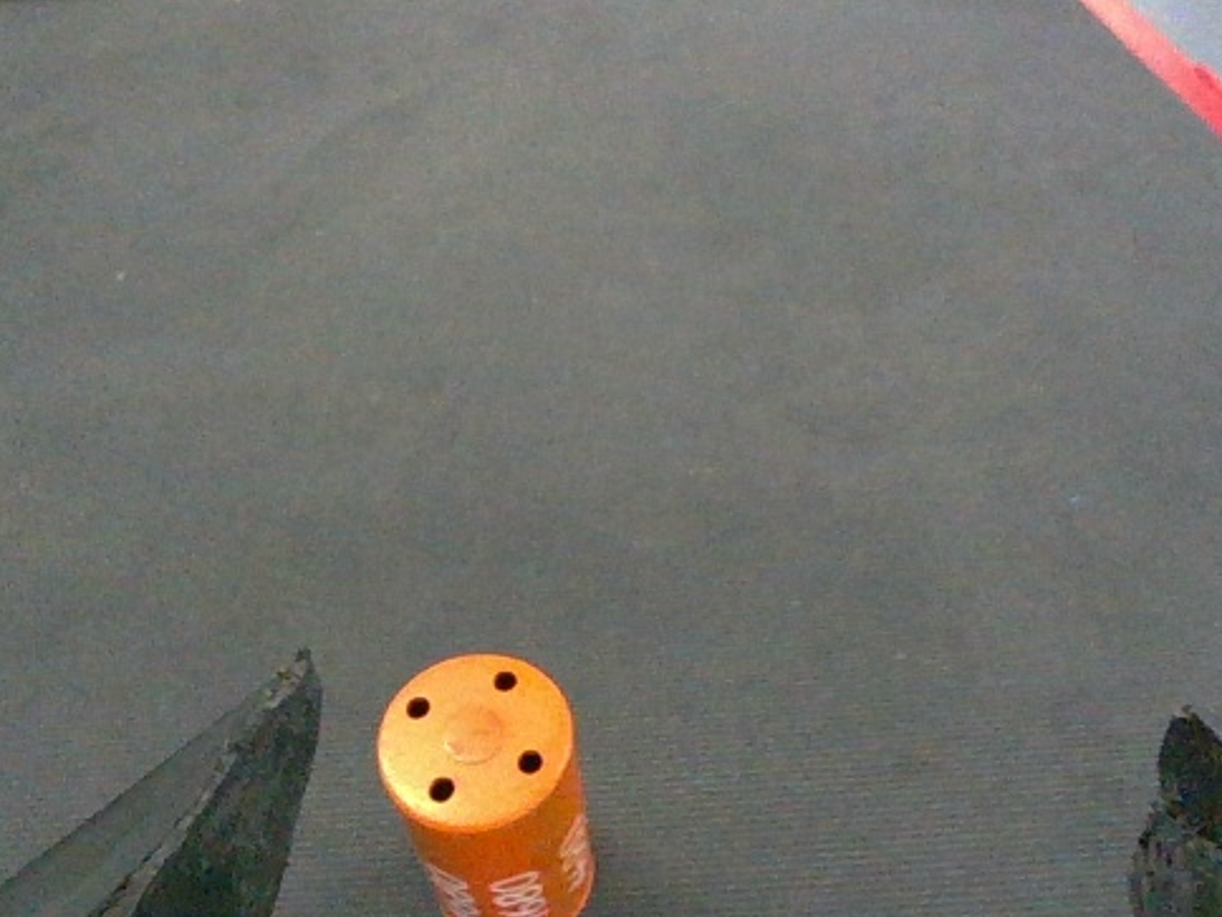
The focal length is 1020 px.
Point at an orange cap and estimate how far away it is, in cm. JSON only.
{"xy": [478, 733], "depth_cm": 23.1}
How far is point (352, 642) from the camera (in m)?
0.347
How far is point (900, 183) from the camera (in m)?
0.566
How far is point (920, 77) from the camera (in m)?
0.666
